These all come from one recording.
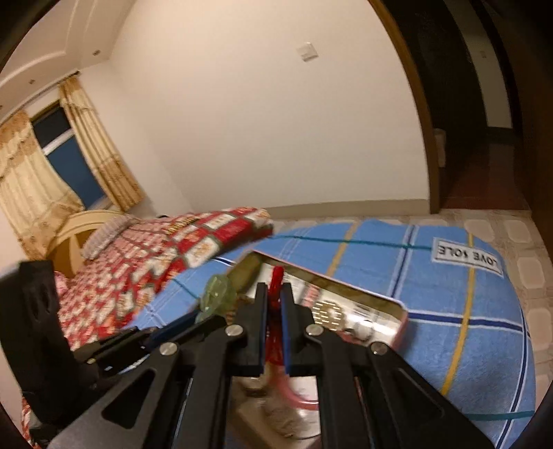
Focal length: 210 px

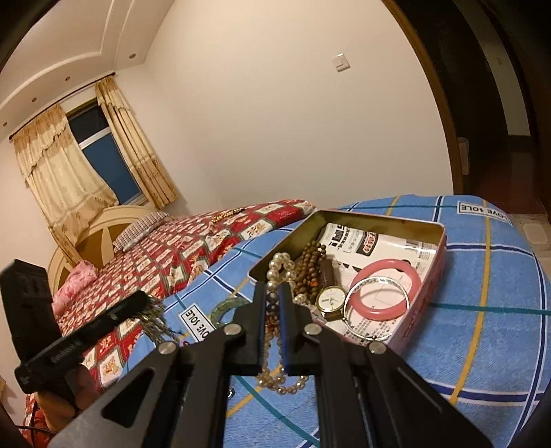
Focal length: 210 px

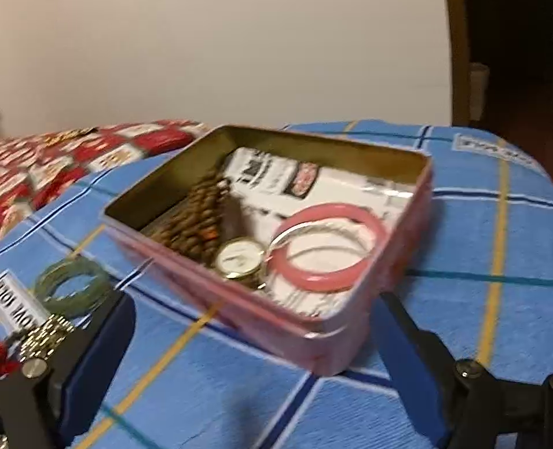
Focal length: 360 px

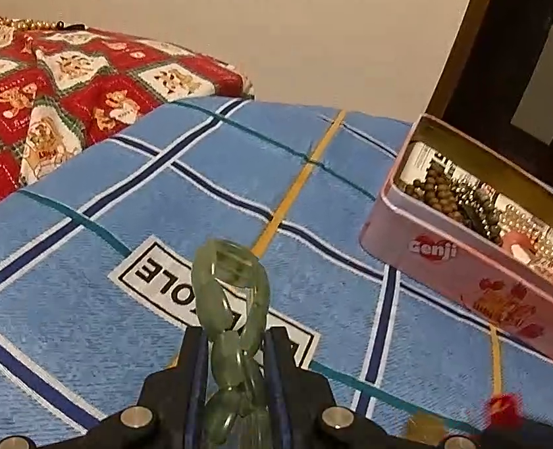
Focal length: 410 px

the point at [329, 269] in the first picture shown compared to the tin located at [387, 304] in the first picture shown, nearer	The tin located at [387, 304] in the first picture shown
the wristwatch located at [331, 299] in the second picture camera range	20.6 cm
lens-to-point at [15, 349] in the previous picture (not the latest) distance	18.1 cm
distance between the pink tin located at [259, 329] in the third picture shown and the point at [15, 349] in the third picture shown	17.0 cm
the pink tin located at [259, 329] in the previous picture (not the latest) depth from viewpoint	16.5 cm
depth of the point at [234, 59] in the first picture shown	93.5 cm
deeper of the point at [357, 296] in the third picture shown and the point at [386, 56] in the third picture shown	The point at [386, 56] in the third picture shown
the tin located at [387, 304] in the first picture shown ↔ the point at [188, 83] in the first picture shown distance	173.7 cm
